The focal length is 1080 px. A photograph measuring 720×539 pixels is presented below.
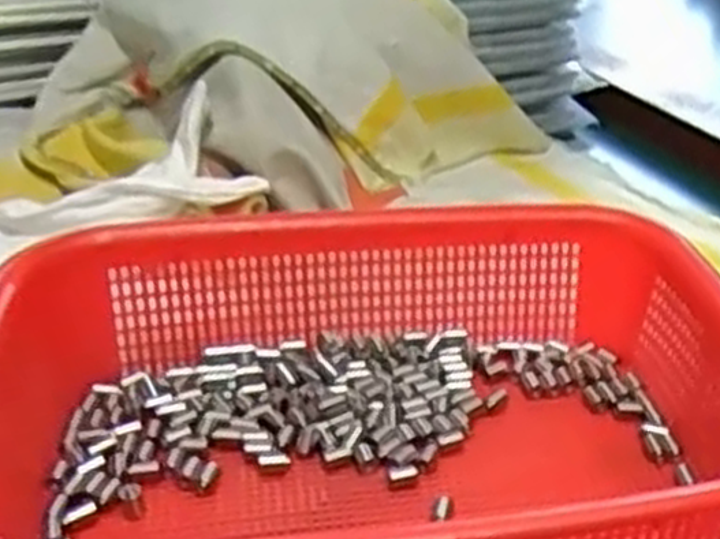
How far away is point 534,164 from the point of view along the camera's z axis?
2.352 ft

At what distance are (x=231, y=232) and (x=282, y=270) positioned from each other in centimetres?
2.7

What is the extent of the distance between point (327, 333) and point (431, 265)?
0.06 m

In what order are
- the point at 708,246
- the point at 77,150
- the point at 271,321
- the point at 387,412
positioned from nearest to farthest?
the point at 387,412 < the point at 271,321 < the point at 708,246 < the point at 77,150

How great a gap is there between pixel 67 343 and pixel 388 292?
13.9 centimetres

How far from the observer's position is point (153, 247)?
0.48 meters

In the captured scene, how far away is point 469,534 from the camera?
0.31m

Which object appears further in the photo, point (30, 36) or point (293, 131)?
point (30, 36)

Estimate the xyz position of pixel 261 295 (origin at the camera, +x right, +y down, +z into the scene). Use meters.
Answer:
(-0.043, 0.012, 0.489)

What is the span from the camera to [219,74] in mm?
623

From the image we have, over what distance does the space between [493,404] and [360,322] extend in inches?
3.07

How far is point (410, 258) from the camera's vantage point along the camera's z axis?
492 mm

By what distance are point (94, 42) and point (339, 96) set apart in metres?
0.20

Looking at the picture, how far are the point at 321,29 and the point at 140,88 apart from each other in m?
0.17

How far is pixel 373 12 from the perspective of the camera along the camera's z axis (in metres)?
0.65

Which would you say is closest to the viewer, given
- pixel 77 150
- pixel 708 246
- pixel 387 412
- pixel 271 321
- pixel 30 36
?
pixel 387 412

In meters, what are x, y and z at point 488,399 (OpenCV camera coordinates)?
(0.056, 0.057, 0.468)

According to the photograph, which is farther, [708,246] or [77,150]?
[77,150]

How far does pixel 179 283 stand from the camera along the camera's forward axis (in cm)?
48.0

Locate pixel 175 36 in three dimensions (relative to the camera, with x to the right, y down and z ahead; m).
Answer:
(-0.107, -0.138, 0.675)

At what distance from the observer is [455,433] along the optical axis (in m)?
0.45

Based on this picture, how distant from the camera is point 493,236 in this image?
49.5 centimetres

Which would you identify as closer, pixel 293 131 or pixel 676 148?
pixel 293 131
